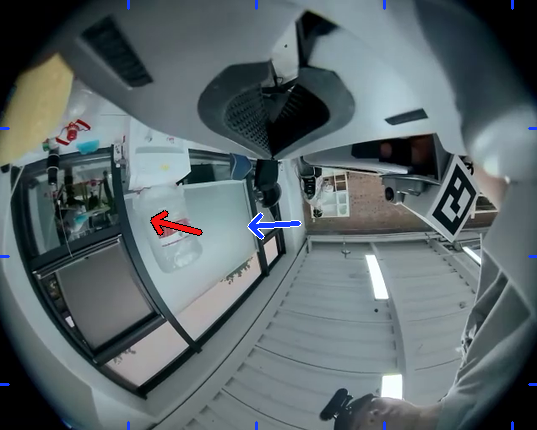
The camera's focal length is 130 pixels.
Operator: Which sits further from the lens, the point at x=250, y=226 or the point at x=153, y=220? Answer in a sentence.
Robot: The more distant is the point at x=250, y=226.
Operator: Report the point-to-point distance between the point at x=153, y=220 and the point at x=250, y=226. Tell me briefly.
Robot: Roughly 1.8 m in a straight line.
